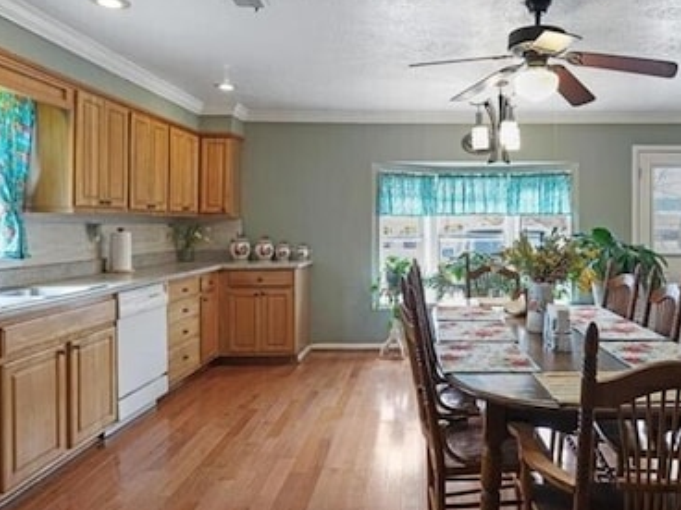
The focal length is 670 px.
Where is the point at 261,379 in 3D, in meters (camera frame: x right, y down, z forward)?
(-0.61, 1.00, 5.60)

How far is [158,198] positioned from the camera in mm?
5411

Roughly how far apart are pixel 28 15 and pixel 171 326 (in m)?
2.29

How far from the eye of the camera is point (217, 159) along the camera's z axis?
6.33 m

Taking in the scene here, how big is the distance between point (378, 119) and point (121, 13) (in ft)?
10.5

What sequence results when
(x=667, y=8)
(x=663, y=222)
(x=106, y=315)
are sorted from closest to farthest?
(x=667, y=8)
(x=106, y=315)
(x=663, y=222)

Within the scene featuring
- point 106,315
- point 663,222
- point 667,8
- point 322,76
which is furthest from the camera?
point 663,222

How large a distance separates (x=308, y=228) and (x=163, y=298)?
2.07 meters

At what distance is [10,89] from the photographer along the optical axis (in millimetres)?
3657

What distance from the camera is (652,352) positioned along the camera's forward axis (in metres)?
2.48

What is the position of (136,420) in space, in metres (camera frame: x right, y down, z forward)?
(-1.28, 1.05, 4.55)

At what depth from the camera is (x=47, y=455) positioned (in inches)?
136

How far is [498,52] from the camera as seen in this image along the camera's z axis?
4.00 meters

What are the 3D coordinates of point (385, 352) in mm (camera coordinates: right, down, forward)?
(441, 912, 6369)

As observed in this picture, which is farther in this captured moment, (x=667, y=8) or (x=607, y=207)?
(x=607, y=207)

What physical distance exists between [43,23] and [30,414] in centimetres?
202

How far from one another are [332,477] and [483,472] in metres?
1.46

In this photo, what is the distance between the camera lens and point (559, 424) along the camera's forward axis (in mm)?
2142

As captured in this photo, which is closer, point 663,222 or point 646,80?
point 646,80

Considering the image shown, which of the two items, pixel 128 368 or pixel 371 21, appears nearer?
pixel 371 21

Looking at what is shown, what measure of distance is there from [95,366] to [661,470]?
3151mm

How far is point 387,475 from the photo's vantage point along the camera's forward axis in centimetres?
344

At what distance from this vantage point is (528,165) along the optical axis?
648cm
